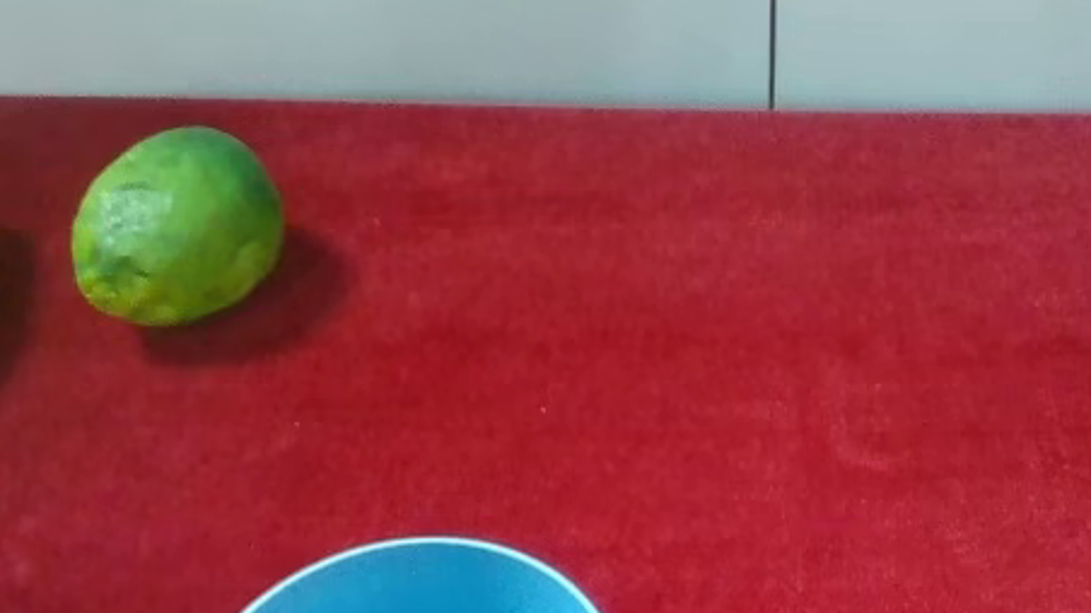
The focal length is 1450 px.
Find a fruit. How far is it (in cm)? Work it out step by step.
Position in the image: (179, 223)
Edge pixels: (74, 278), (269, 181)
Size in the image = sqrt((269 - 74)**2 + (278 - 181)**2) = 218 px
Actual size ~ 7.9 cm
Depth = focal length * actual size / size in the image = 1450 * 7.9 / 218 = 52.5 cm
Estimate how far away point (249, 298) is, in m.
0.576
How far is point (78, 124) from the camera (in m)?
0.655
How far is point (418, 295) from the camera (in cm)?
57.7
